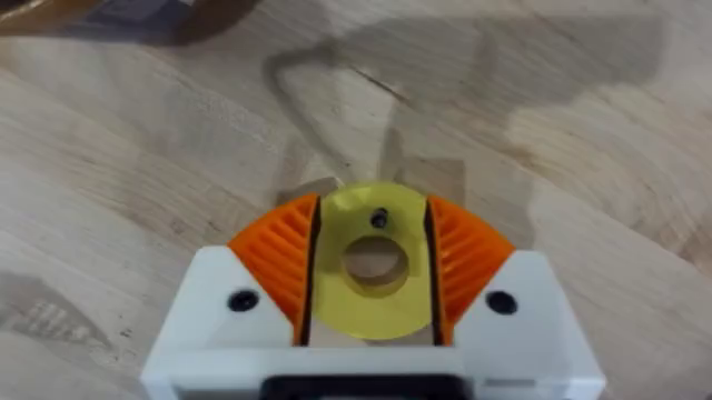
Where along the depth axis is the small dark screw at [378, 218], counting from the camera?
210 millimeters or so.
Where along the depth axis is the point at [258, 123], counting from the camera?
221 millimeters or so.
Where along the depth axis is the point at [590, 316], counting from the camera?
236 millimeters or so.
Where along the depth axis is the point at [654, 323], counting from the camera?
235 millimeters or so.
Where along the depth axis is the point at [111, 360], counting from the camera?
261 millimeters or so.
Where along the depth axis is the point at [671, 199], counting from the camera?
219 millimeters or so.
